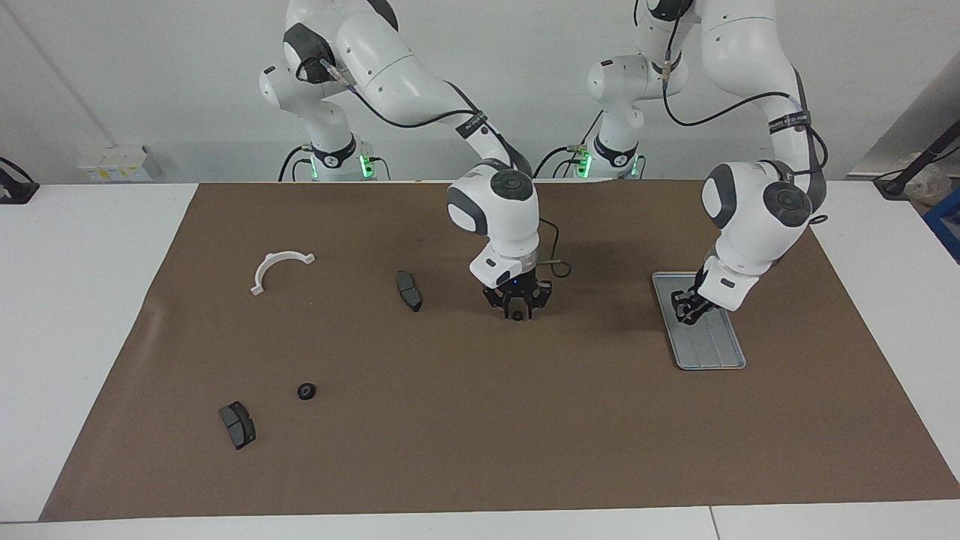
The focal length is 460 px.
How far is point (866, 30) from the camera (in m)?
1.605
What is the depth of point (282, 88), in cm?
106.9
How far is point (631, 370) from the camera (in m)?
0.935
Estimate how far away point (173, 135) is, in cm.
182.9
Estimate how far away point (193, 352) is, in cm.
93.4
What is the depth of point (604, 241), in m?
1.132
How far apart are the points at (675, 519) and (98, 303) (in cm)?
122.5
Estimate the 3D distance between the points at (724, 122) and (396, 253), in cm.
157.1
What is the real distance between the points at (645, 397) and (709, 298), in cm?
26.1
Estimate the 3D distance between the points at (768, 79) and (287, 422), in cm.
101.1
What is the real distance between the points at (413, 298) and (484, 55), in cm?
102.9
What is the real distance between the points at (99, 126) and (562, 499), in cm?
209.3
